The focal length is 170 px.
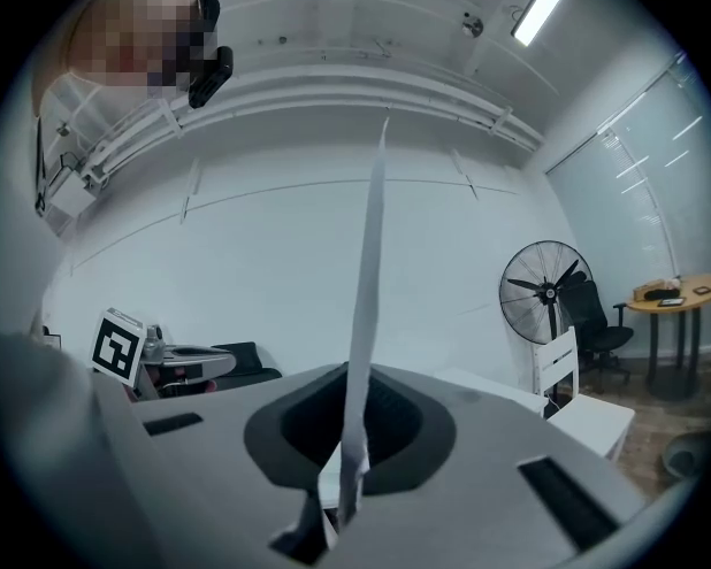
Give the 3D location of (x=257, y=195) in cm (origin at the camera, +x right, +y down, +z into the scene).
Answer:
(-70.7, -63.5, 106.9)

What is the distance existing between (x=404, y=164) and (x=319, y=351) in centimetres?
156.9

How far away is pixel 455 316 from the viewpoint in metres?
1.07

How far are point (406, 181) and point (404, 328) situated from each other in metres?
1.12

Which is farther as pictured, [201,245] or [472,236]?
[472,236]

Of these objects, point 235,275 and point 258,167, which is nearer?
point 235,275

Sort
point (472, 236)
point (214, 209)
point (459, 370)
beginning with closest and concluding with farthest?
point (459, 370) → point (214, 209) → point (472, 236)

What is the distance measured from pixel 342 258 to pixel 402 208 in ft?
1.92

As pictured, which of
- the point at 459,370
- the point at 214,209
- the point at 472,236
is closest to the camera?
the point at 459,370

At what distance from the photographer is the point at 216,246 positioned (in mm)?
974

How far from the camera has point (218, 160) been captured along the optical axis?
1.10 meters

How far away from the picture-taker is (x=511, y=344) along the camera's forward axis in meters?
1.08

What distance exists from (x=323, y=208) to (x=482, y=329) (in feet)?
4.62

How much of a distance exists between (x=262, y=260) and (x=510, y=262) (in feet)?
5.86

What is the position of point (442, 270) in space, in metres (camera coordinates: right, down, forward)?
(0.599, -0.094, 1.124)

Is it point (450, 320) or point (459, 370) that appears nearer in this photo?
point (459, 370)

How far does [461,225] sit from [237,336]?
1768mm

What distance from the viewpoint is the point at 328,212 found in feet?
3.62

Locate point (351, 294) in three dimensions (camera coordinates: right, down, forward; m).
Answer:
(-0.024, 0.061, 1.022)

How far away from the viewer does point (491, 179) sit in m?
1.42

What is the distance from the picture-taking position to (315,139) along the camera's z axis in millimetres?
1238

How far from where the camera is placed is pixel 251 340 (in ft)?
2.97

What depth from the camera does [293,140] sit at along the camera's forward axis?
1.21 metres
